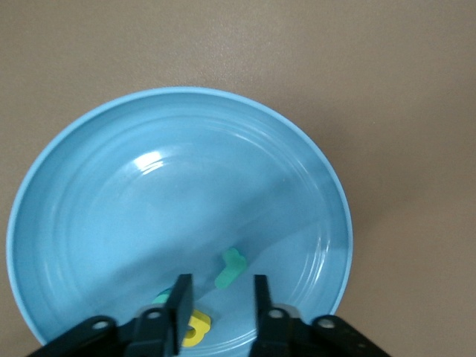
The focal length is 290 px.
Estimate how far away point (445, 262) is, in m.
0.219
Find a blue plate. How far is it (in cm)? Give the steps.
Pixel: (149, 208)
Edges: (9, 222), (351, 222)
Size in the image = 351 - 9 = 342 px
True size: about 19.1 cm
Distance from the camera = focal length * true size / size in the image = 290 * 19.1 / 342 = 16.2 cm
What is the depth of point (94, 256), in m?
0.178
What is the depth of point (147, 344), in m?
0.091
